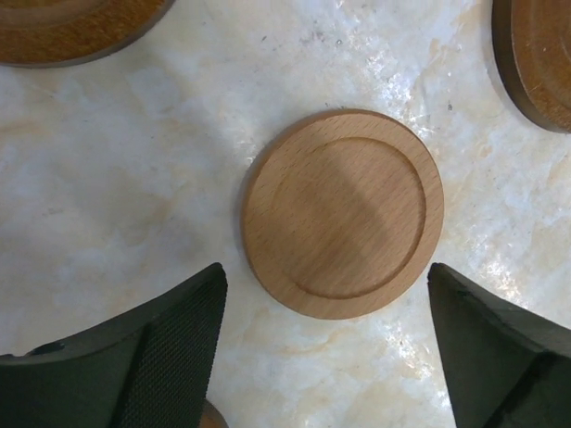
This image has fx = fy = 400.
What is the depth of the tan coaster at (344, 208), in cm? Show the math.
Physical span ≈ 8.9 cm
Opposite edges: (342, 110), (342, 318)
Span in pixels = 318 - 110 = 208 px
Depth = focal length · physical span / span in pixels = 400 · 8.9 / 208 = 17.1 cm
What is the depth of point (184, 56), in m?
0.14
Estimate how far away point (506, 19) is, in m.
0.16
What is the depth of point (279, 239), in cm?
16.0
